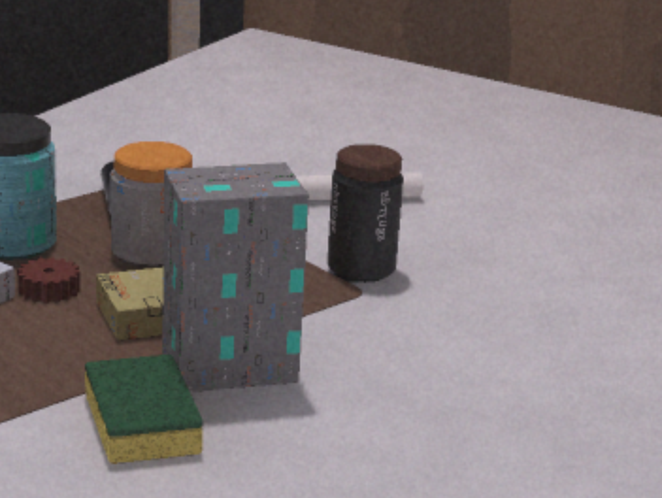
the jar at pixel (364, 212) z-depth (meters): 1.41
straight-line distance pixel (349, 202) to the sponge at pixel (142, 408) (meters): 0.33
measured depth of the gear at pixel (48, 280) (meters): 1.36
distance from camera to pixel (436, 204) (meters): 1.63
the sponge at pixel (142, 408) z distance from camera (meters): 1.16
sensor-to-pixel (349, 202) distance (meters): 1.41
